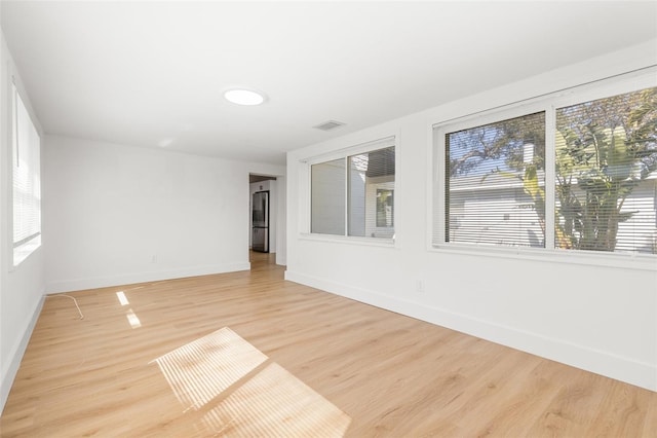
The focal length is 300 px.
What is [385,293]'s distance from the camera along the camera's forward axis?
12.4ft

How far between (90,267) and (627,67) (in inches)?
262

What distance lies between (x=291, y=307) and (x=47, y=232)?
12.4ft

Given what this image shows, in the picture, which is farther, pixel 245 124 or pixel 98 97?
pixel 245 124

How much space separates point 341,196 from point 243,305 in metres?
2.11

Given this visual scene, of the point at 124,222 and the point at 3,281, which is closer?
the point at 3,281

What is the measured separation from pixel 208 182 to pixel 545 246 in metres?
5.53

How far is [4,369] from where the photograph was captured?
1979 mm

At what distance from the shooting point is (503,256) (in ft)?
9.06

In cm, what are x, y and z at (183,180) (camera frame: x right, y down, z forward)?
(-273, -72, 571)

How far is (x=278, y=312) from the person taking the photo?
3631 mm

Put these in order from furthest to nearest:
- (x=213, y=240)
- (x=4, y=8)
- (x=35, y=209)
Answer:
(x=213, y=240), (x=35, y=209), (x=4, y=8)

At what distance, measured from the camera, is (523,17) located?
184cm

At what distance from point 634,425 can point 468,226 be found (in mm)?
1819

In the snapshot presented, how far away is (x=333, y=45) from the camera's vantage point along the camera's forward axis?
2.12 m

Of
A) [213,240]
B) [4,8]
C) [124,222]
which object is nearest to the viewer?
[4,8]

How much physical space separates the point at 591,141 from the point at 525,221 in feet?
2.55

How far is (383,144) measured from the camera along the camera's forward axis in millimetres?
4008

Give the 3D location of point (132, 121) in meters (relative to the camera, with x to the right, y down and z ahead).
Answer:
(-2.46, -1.22, 3.82)

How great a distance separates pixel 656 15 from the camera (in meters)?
1.83

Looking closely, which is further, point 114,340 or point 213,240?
point 213,240

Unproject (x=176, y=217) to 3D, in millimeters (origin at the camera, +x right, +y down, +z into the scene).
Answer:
(-2830, -29, 5637)

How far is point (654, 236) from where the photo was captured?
2123 millimetres
